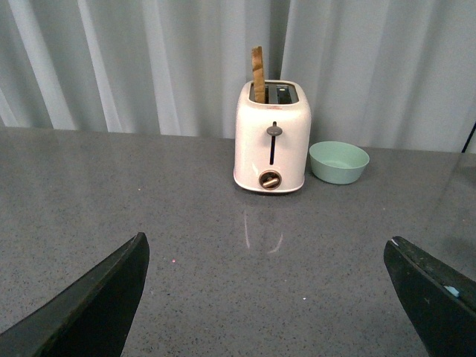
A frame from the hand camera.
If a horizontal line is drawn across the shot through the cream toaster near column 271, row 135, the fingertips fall below it.
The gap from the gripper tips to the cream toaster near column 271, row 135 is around 38.3 cm.
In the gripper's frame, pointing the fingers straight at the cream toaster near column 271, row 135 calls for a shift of 4.5 cm right and 10.1 cm down.
